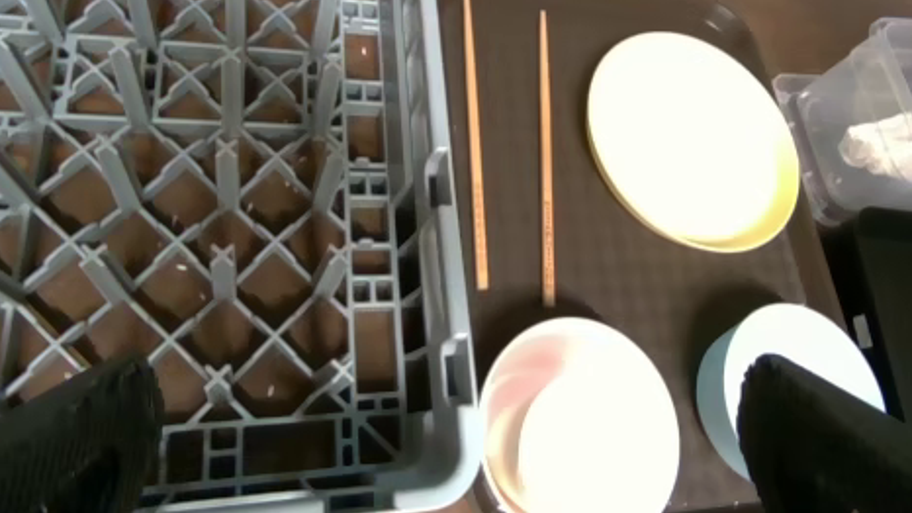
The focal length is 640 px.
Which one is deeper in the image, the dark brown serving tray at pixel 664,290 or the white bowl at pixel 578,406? The more distant is the dark brown serving tray.
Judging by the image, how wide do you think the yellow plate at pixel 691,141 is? Around 18.4cm, I'd say.
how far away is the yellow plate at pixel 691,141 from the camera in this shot Maybe 50.3cm.
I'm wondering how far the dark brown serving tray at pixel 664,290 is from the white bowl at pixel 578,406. About 11.1cm, straight-line.
